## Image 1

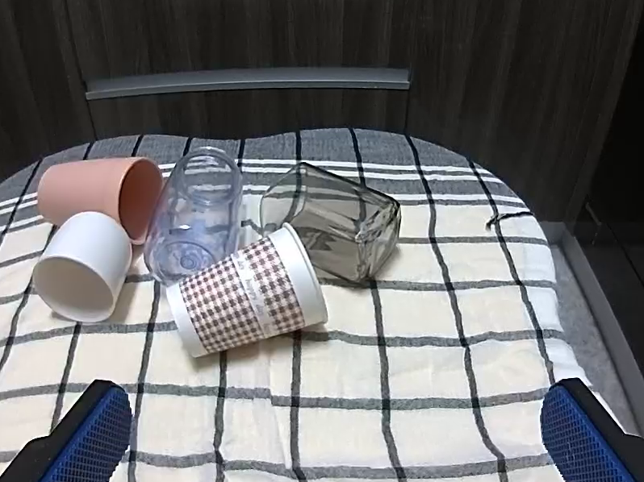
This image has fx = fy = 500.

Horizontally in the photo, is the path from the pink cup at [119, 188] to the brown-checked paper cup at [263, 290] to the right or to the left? right
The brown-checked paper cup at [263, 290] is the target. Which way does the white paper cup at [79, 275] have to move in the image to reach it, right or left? right
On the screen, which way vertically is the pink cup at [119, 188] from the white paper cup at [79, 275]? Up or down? up
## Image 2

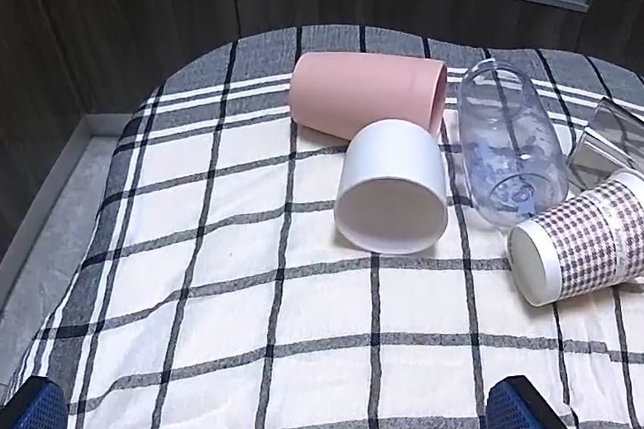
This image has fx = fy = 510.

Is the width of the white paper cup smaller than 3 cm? no
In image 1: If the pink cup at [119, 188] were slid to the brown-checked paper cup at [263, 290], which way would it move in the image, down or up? down
